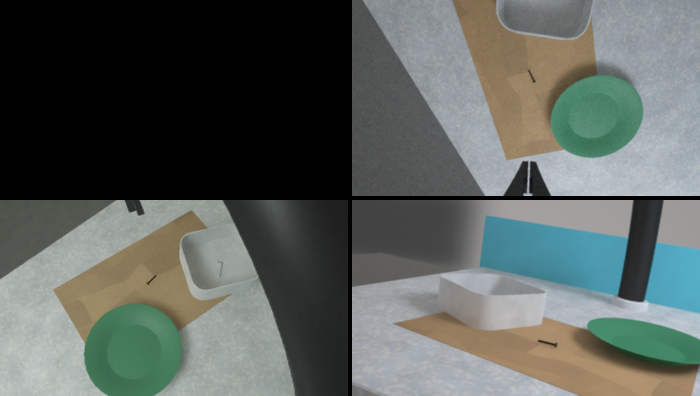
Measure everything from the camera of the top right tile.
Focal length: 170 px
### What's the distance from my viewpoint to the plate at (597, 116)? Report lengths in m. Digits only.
0.386

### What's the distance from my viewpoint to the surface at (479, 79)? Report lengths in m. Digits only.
0.376

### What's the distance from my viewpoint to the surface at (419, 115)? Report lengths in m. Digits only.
1.352

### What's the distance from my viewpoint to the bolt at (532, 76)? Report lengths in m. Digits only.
0.362

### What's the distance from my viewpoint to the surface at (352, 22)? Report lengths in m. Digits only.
1.155

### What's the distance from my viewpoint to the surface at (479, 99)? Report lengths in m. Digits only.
0.392

